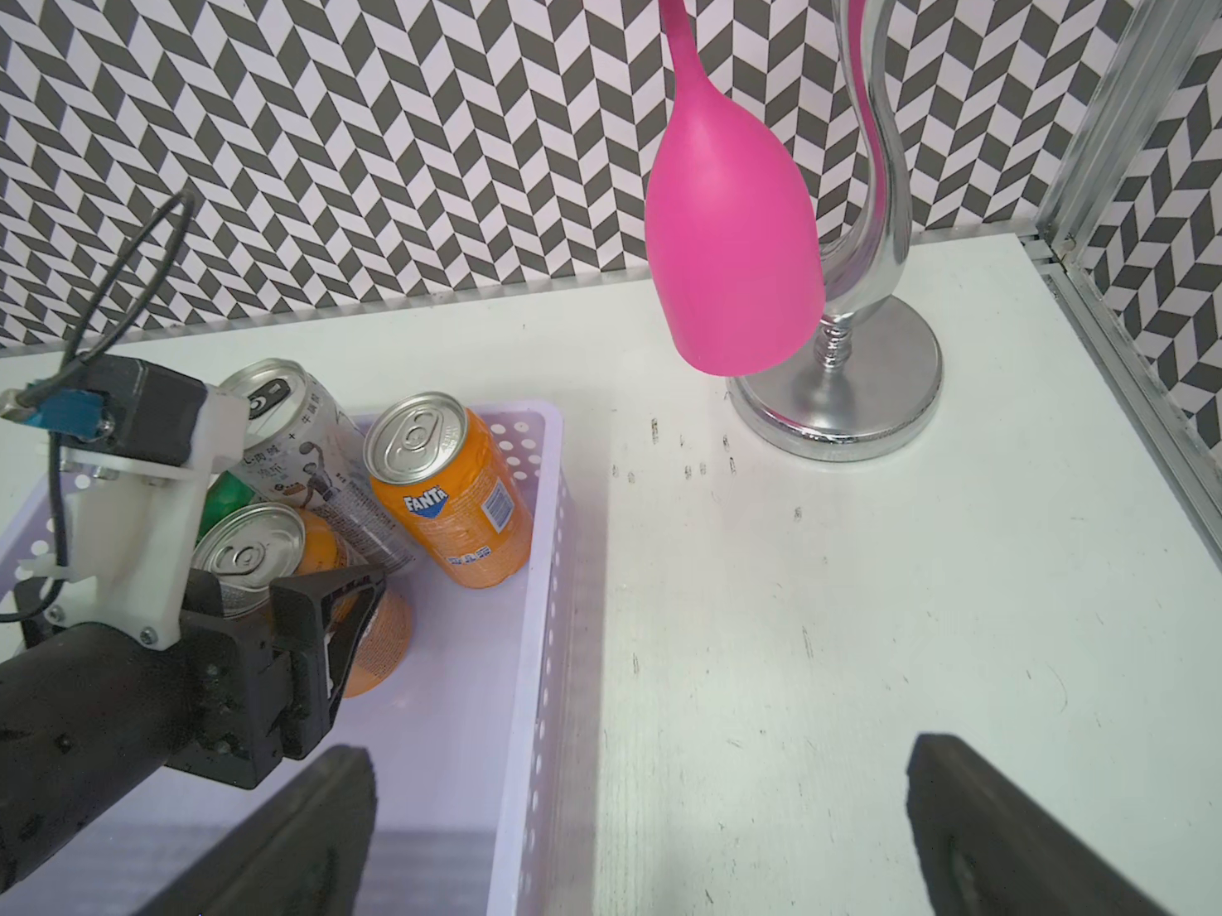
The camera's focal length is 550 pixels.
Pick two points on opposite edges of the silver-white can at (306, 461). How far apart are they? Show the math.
Actual span ≈ 14.4 cm
Opposite edges: (233, 374), (396, 569)
Span in pixels = √((396 - 233)² + (569 - 374)²) = 254 px
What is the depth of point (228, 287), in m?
0.535
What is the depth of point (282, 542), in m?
0.258
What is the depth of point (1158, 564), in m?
0.313
